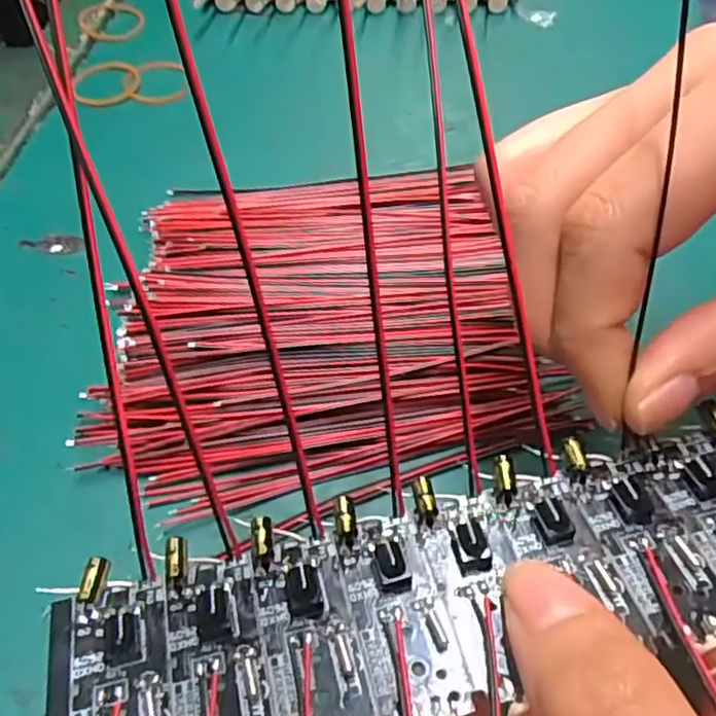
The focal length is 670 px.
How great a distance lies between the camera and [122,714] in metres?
0.107

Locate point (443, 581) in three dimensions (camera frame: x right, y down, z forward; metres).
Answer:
(0.015, 0.040, 0.121)

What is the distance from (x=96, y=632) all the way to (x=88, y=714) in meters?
0.013

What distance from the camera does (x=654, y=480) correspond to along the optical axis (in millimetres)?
132

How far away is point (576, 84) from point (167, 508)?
654mm

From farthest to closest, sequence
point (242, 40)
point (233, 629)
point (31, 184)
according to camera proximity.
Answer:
point (242, 40) → point (31, 184) → point (233, 629)

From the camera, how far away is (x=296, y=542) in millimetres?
127

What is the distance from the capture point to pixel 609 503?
0.129 meters

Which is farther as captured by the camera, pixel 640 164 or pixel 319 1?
pixel 319 1

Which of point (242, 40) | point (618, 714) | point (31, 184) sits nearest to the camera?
point (618, 714)

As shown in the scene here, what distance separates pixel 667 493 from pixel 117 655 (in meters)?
0.104

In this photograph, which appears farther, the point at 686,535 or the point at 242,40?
the point at 242,40

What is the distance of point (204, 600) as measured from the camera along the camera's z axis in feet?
0.393

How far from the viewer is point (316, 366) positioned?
0.696 ft

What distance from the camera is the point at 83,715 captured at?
10.7cm

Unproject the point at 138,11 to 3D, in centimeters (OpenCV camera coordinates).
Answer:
(-11.4, -18.0, 35.0)

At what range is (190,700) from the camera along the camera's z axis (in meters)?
0.108

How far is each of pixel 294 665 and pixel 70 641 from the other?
39 millimetres

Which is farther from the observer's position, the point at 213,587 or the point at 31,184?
the point at 31,184

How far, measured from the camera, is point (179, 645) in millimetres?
114

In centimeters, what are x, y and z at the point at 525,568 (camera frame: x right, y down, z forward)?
(2.9, 3.6, 11.5)

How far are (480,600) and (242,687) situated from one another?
0.043 m

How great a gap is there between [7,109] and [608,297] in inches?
11.20
